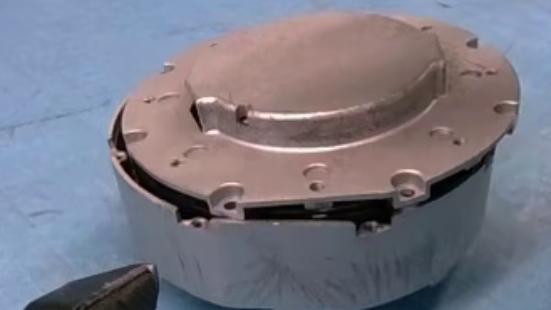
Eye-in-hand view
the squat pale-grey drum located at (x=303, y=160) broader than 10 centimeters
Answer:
No.
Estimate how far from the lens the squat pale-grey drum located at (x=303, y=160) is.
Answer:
14.1 centimeters.
